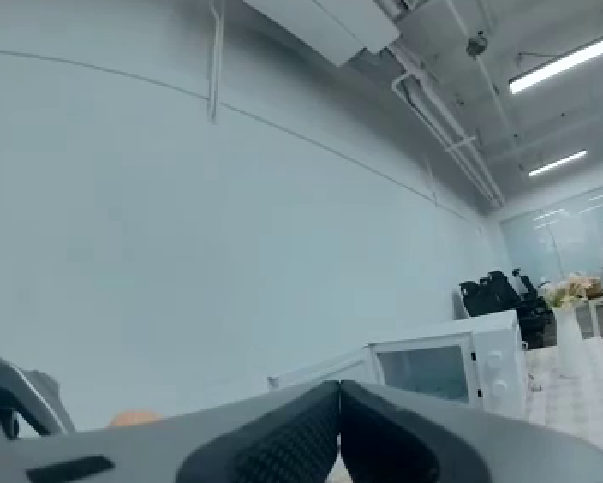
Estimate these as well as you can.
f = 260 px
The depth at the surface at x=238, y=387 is 0.81m.
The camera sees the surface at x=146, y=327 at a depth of 0.71m.
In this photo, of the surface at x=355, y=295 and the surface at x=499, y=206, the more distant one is the surface at x=499, y=206.
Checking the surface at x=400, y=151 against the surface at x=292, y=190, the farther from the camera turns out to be the surface at x=400, y=151.
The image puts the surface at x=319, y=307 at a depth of 1.16m.
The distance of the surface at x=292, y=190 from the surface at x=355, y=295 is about 0.64m.
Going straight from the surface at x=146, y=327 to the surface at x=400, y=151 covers 2.59m.
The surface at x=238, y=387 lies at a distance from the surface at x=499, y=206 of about 6.18m.
